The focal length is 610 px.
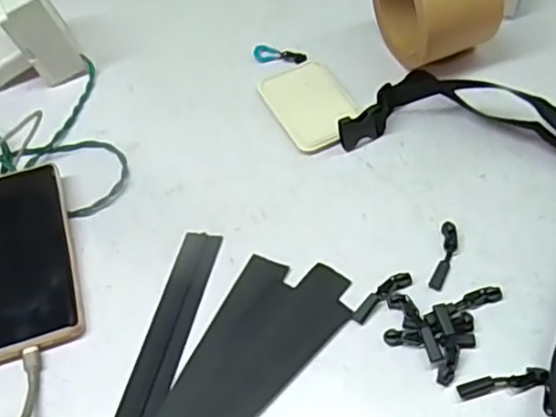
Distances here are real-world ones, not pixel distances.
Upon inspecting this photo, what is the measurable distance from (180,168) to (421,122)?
216mm

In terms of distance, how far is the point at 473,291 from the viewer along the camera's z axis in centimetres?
42.8

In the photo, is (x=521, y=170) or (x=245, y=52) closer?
(x=521, y=170)

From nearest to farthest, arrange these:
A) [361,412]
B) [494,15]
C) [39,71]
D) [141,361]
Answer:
[361,412] → [141,361] → [494,15] → [39,71]

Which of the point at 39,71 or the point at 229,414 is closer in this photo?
the point at 229,414

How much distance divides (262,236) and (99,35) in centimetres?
32.0

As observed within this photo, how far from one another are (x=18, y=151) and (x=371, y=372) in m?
0.363

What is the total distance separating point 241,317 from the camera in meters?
0.442

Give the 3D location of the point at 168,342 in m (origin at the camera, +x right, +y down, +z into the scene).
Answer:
(-0.078, 0.096, 0.438)

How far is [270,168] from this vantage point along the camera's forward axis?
1.728 ft

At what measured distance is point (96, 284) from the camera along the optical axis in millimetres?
476

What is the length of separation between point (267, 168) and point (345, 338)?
6.74 inches

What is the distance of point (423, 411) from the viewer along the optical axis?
0.387 metres

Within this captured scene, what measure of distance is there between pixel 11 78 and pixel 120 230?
0.233 metres

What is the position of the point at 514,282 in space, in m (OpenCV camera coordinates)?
(0.172, 0.054, 0.434)

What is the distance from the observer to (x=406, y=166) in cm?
51.0

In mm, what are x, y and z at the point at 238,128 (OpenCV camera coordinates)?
(-35, -73, 563)

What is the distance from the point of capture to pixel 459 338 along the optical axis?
41.0 centimetres

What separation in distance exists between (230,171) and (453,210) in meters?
0.190

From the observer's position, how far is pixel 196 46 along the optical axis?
652 millimetres

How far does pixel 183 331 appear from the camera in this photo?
0.442 m

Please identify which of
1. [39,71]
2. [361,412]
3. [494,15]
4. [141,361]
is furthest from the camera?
[39,71]
